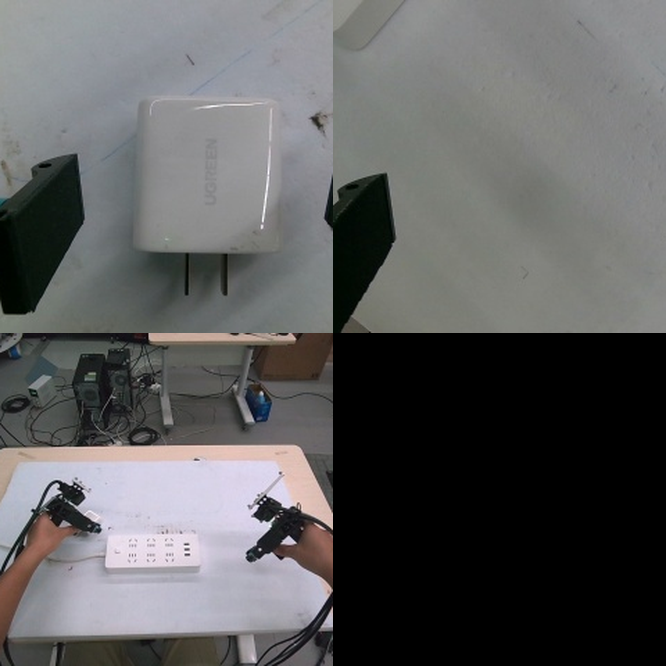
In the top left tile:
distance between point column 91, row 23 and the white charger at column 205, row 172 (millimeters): 85
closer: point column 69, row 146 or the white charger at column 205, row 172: white charger at column 205, row 172
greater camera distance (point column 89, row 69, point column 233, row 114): point column 89, row 69
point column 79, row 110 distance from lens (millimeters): 125
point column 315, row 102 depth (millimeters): 122
